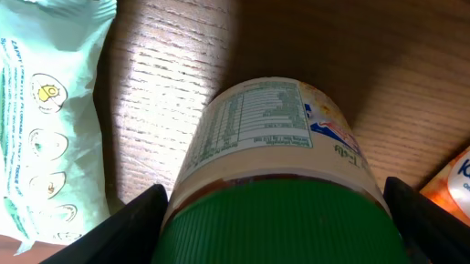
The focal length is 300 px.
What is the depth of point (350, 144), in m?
0.094
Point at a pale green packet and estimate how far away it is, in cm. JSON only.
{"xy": [47, 24], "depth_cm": 8.9}
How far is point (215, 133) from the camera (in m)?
0.094
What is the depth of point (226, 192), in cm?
6.9
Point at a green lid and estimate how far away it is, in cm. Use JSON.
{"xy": [267, 221], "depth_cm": 6.1}
